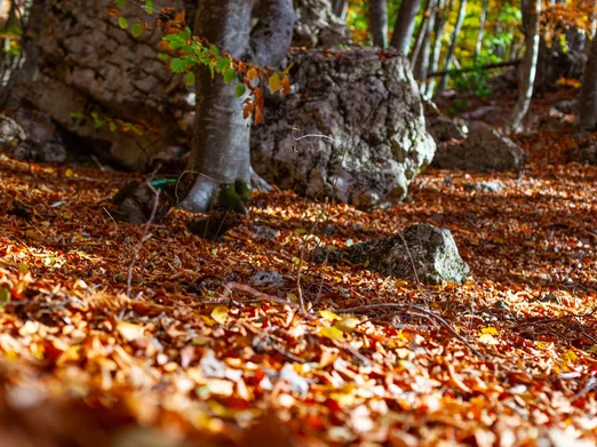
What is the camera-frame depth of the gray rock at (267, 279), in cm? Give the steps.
Edge pixels: (249, 279), (285, 281)
Real size across the view: about 25.1 cm
Size in pixels = sqrt((285 - 249)^2 + (281 - 279)^2) = 36 px
Focal length: about 530 px
Depth = focal length * real size / size in pixels = 530 * 25.1 / 36 = 369.5 cm
